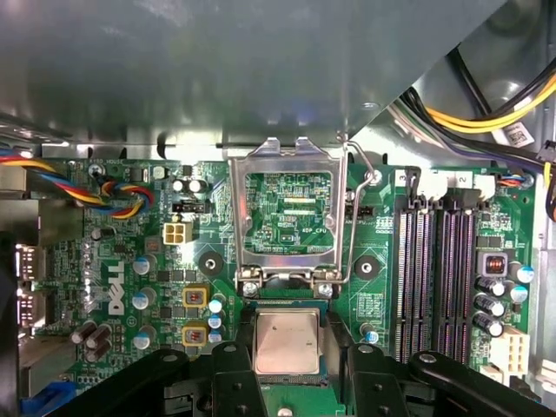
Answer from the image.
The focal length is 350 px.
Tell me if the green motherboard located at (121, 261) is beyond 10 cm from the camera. Yes.
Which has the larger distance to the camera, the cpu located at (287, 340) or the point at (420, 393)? The cpu located at (287, 340).
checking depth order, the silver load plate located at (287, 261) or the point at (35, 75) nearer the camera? The point at (35, 75).
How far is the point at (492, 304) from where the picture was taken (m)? About 0.155 m.
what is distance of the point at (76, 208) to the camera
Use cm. About 16.3 cm.
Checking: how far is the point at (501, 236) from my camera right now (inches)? About 6.5 in.
